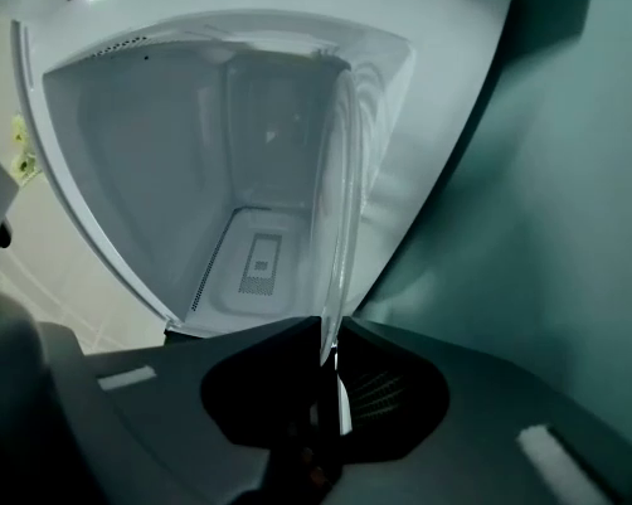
Relative to the camera, is the point at (176, 312) nearer than the point at (283, 301)?
1: Yes
2: No
1
Tell me how far into the scene the point at (218, 93) sits, measured from the camera.
1: 31.2 centimeters
2: 19.0 centimeters
2
How far is the point at (234, 263) from where the picture was taken?
1: 121.6 centimeters
2: 30.9 centimeters
3: 61.2 centimeters
2
I want to know how far the point at (304, 112) is from the camera.
1: 22.6 centimeters
2: 102.4 centimeters
3: 10.6 centimeters
4: 48.1 centimeters
1
For this image, determine the depth of the point at (265, 153).
1: 28.1 centimeters
2: 50.6 centimeters
1
Distance between the point at (265, 146) and the point at (265, 153) please
Use centimeters.
1.1 centimeters
